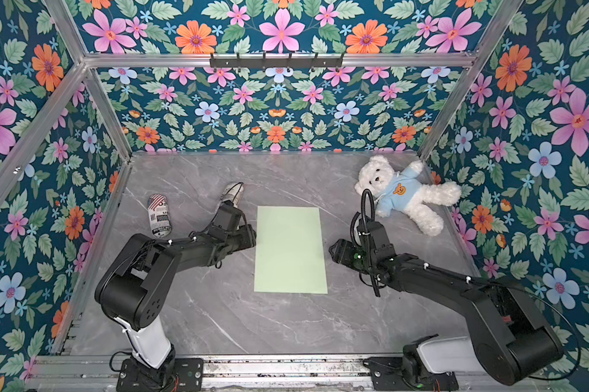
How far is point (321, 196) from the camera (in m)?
1.102
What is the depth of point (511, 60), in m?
0.841
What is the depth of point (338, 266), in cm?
93.2
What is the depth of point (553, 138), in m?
0.724
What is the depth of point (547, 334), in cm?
44.1
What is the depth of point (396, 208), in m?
1.027
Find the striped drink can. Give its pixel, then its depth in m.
(160, 223), 0.990 m
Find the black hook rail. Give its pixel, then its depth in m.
(316, 63), 0.931 m
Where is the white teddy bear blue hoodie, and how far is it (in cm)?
(391, 189), 102.9 cm
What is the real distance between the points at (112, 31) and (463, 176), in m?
1.192
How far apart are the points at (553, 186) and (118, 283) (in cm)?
95.1
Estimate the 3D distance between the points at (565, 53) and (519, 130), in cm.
19.4
